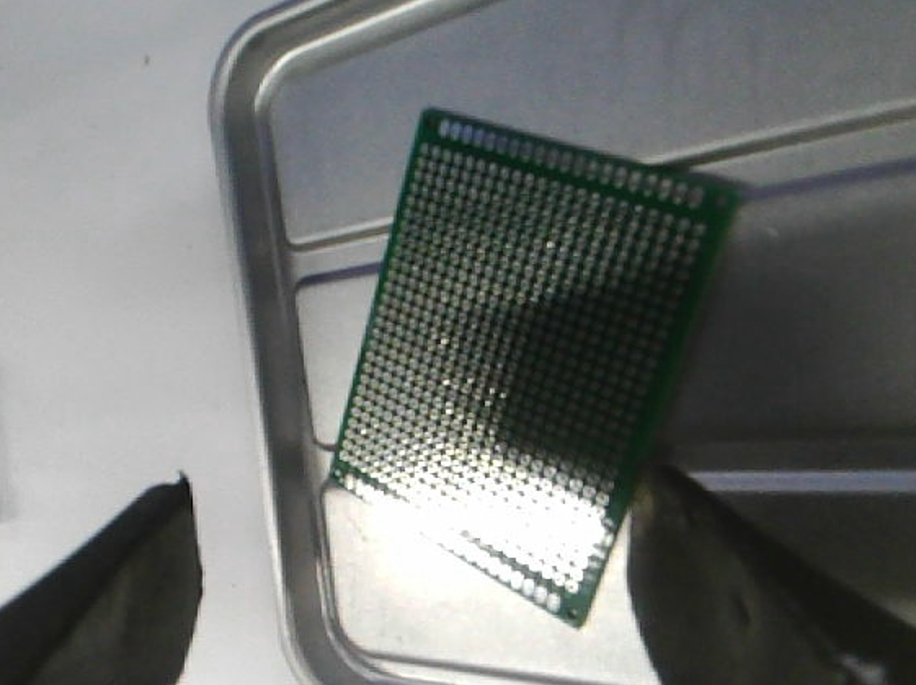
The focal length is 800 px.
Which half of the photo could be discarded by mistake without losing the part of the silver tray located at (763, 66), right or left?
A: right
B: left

B

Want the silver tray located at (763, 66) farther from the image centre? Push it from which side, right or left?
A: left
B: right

A

